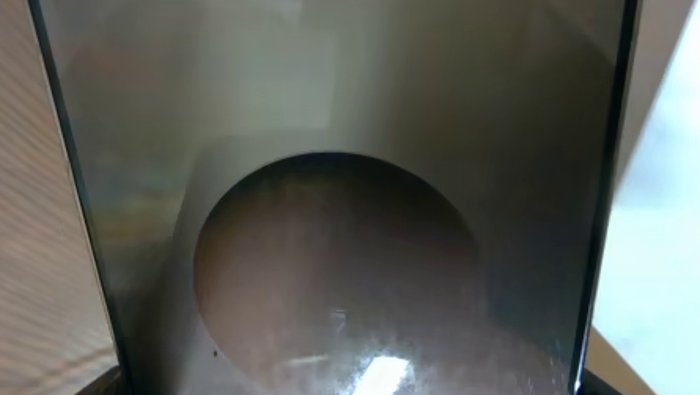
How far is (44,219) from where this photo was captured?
0.755 feet

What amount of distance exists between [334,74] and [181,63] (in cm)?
2.2

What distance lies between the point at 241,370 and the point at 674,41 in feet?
1.549

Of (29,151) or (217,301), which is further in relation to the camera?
(29,151)

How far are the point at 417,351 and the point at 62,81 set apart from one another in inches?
2.74

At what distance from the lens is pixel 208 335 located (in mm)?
89

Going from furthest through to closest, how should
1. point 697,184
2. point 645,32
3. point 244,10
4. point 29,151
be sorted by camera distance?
point 697,184, point 645,32, point 29,151, point 244,10

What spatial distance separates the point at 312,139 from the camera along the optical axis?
0.076 m

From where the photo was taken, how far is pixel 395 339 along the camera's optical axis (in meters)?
0.086

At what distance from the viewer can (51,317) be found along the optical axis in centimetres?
27.7

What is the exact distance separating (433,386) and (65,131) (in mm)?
73

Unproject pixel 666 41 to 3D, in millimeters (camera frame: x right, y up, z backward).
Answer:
(262, 129, -417)

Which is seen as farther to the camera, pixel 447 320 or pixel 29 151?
pixel 29 151

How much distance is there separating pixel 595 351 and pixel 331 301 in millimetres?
1048

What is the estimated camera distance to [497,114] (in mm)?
72

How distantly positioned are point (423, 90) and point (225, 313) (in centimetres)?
4.9

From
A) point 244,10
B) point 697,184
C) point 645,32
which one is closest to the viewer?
point 244,10

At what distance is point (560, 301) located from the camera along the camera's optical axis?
0.080 m

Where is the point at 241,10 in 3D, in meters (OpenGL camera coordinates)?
(-0.015, 0.025, -0.070)

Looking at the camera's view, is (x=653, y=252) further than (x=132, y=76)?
Yes

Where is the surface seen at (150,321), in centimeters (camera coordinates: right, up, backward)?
(-3.5, -2.2, -8.9)

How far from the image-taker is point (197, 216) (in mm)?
82

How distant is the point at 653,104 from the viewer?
49.9 centimetres
